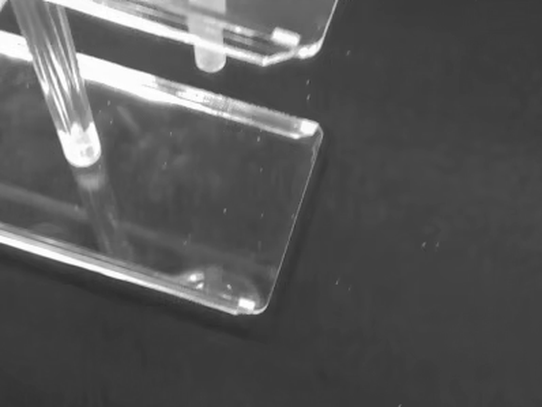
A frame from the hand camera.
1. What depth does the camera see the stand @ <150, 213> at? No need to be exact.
About 36 cm.
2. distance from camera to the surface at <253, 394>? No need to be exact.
Around 33 cm.
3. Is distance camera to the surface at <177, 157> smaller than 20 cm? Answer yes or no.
no
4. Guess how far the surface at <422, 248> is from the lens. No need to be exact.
I'd estimate 36 cm.
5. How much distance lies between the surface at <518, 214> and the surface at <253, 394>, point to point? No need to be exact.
Approximately 14 cm.
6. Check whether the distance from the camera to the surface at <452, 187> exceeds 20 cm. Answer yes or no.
yes
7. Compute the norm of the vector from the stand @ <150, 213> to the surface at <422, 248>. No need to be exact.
That's roughly 12 cm.
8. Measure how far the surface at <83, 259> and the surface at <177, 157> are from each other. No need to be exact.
About 6 cm, straight-line.
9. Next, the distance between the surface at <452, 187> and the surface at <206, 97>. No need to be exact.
12 cm
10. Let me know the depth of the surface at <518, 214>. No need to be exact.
Around 37 cm.
